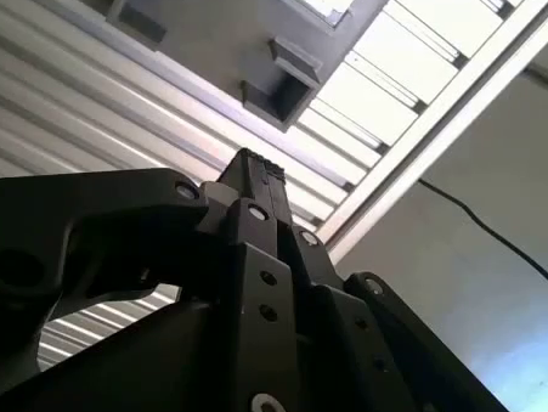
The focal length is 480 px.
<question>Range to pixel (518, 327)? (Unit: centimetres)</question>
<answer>It's roughly 177.2 centimetres from the lens.</answer>
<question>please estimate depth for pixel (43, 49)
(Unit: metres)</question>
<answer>It's roughly 0.305 metres from the lens.</answer>
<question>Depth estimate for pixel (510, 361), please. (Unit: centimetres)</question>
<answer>Looks like 186.7 centimetres.</answer>
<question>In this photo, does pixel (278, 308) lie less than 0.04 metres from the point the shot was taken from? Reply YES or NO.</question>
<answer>NO</answer>
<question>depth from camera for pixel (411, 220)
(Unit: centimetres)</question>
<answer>Depth: 147.4 centimetres.</answer>
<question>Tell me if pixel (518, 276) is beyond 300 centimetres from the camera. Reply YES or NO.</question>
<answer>NO</answer>
